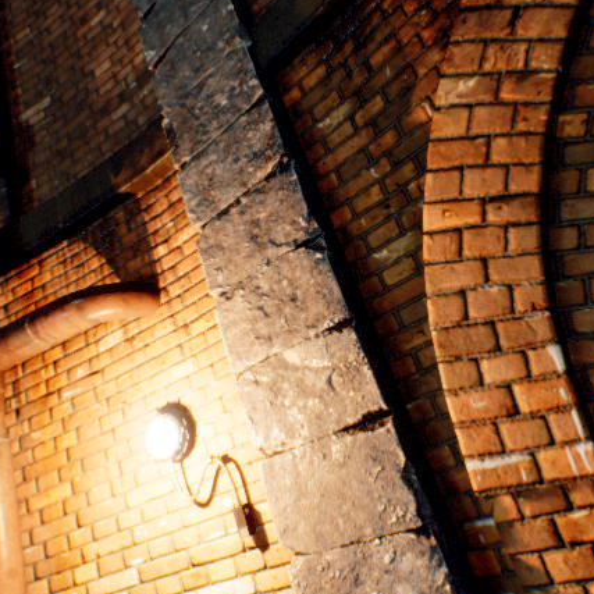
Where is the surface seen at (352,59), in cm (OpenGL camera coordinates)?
(27, 112, -204)

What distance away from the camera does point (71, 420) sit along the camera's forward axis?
9.23 feet

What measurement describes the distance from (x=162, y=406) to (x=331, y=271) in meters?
1.34

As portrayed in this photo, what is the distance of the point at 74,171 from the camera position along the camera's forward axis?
3217mm

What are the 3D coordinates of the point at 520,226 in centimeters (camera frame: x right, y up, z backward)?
(74, 24, -142)

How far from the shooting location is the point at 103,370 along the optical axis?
279 centimetres

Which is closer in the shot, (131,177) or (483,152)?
(483,152)

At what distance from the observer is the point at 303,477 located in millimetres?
1830

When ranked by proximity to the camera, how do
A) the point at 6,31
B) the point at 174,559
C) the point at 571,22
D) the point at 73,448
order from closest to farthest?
1. the point at 571,22
2. the point at 174,559
3. the point at 73,448
4. the point at 6,31

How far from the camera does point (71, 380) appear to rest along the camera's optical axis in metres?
2.87

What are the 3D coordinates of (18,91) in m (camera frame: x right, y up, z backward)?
(-2.22, 1.66, -3.65)

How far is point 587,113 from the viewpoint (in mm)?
1391

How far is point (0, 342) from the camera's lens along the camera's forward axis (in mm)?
2559

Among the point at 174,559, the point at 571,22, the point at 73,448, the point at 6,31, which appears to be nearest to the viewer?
the point at 571,22

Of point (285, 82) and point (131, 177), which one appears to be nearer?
point (285, 82)

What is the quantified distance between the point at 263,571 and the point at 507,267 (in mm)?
1743

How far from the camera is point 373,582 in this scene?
163cm

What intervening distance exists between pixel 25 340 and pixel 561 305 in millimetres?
2597

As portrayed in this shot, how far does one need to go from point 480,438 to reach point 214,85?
2085 millimetres

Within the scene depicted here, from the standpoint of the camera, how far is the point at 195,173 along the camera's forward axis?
2.36m

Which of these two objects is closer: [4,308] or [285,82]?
[285,82]

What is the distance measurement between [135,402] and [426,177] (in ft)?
6.65

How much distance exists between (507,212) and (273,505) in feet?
4.85
